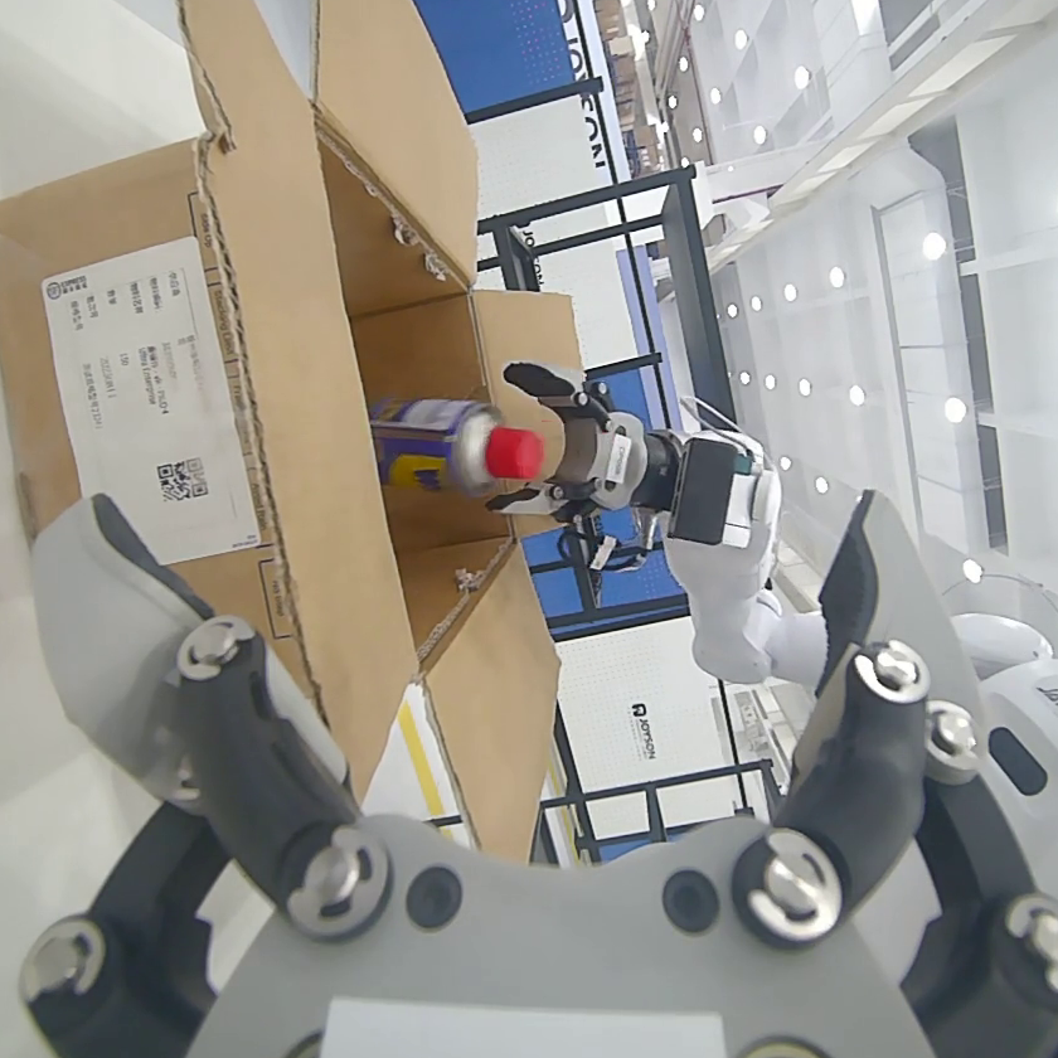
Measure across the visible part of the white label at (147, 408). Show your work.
Physical size: about 12.7 cm
Opposite edges: (116, 257), (180, 560)
Apparent size = sqrt((180 - 116)^2 + (560 - 257)^2) = 310 px
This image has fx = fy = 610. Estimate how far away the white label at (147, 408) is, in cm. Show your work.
Depth = focal length * physical size / apparent size = 610 * 12.7 / 310 = 25.0 cm
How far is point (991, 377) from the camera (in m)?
4.700
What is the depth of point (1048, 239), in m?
4.062
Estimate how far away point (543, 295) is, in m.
0.589
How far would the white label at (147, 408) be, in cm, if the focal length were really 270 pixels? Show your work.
Depth = focal length * physical size / apparent size = 270 * 12.7 / 310 = 11.1 cm
